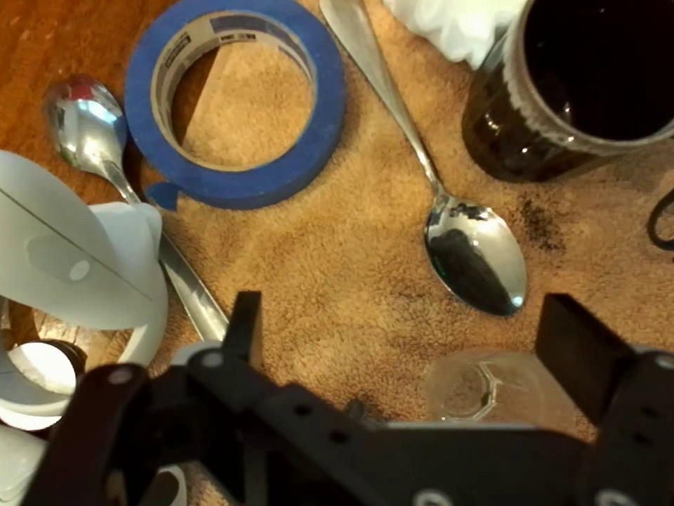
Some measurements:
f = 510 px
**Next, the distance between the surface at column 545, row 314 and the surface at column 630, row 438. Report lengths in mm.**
approximately 76 millimeters

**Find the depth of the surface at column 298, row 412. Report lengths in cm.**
approximately 9.0 centimeters

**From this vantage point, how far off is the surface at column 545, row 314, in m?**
approximately 0.161 meters

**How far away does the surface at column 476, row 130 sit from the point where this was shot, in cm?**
approximately 25.4 centimeters

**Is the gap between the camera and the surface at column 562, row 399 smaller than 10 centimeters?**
no

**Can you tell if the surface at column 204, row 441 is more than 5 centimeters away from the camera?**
yes

